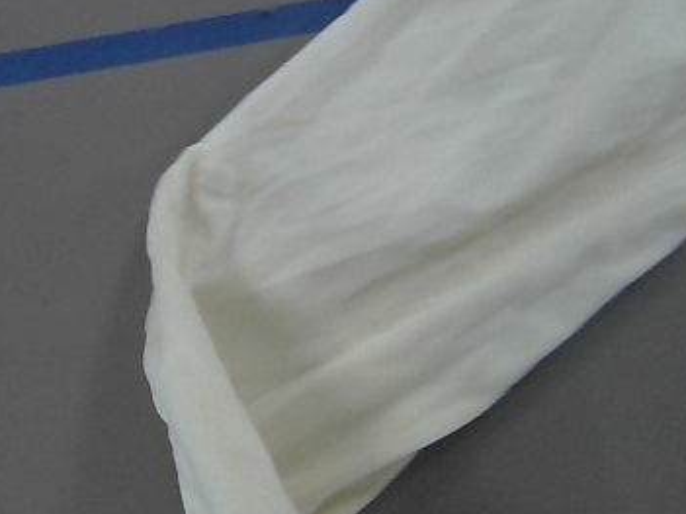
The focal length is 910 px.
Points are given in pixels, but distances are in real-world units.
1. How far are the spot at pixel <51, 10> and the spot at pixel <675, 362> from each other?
Roughly 212 mm in a straight line.
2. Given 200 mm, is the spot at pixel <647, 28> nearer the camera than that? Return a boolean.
False
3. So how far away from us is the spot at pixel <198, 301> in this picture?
I'd estimate 253 mm.
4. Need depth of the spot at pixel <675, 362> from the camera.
Looks like 276 mm.
